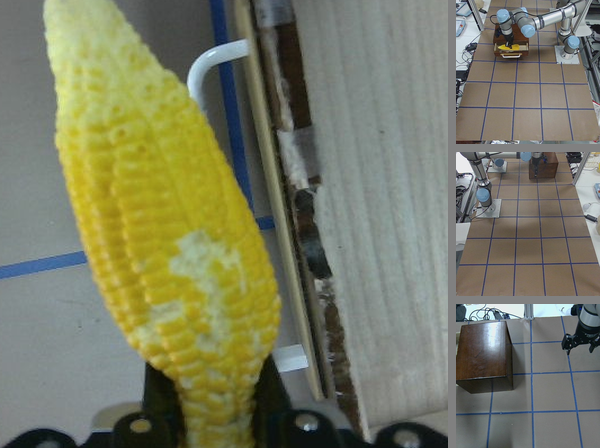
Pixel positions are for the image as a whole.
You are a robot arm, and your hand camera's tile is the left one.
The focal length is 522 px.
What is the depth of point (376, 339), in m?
0.303
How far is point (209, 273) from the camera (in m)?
0.121
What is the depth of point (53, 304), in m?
0.423
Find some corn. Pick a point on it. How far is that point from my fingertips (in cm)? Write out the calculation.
Where the fingertips would meet: at (207, 380), depth: about 16.0 cm
Corn: at (166, 259), depth: about 11.9 cm
Ahead = object depth - fingertip depth = 11.9 - 16.0 = -4.1 cm
Right of the fingertips: about -1.3 cm
Down from the fingertips: about -4.2 cm
Total distance = sqrt(ahead^2 + right^2 + down^2) = sqrt((-4.1)^2 + (-1.3)^2 + (-4.2)^2) = 6.0 cm
